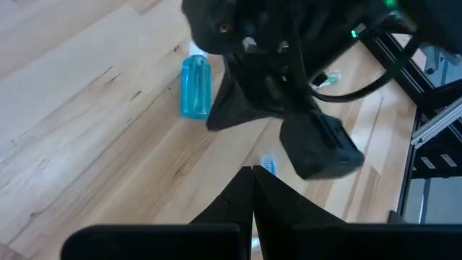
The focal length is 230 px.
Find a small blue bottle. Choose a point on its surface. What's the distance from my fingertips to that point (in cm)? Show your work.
Where the fingertips would meet: pixel (254, 173), depth ≈ 11.0 cm
Small blue bottle: pixel (196, 76), depth ≈ 25.7 cm
Ahead = object depth - fingertip depth = 25.7 - 11.0 = 14.7 cm
Right of the fingertips ≈ -4.9 cm
Down from the fingertips ≈ -8.0 cm
Straight-line distance = √(ahead² + right² + down²) = √(14.7² + (-4.9)² + (-8.0)²) = 17.4 cm
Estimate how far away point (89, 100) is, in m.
0.22
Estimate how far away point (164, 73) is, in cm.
26.2
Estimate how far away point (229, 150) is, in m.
0.27
